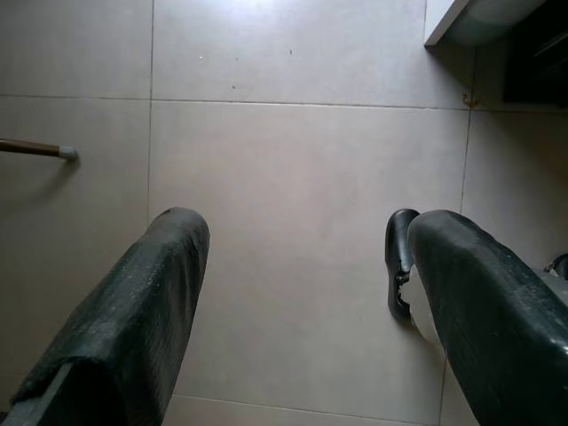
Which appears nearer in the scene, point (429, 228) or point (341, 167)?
point (429, 228)

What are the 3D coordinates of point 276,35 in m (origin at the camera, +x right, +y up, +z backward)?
(-0.019, 0.326, -0.664)

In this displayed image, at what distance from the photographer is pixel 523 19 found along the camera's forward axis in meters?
0.53

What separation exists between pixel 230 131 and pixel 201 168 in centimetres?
9.1

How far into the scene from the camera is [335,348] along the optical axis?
0.68 meters

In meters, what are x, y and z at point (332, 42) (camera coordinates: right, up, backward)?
(0.084, 0.307, -0.651)

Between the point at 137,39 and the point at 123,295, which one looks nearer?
the point at 123,295

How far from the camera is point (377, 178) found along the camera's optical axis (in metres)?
0.65

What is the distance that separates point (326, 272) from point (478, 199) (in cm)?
30.2

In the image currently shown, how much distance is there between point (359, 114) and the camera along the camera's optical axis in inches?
25.60

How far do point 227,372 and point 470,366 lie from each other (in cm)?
71.9

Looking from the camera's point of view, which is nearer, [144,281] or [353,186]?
[144,281]

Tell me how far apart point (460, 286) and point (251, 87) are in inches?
26.00

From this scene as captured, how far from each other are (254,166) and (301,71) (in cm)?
19.6

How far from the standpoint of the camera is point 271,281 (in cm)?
68.7

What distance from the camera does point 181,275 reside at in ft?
0.25

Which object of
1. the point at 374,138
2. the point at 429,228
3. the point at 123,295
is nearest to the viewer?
the point at 123,295

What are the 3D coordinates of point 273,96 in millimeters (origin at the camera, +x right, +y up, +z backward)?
(-24, 214, -673)

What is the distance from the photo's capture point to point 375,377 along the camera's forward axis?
0.67 m

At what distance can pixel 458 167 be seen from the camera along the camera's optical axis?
632 millimetres

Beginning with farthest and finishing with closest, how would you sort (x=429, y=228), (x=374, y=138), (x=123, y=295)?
(x=374, y=138) → (x=429, y=228) → (x=123, y=295)

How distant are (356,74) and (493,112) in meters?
0.25

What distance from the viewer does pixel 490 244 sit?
74 mm
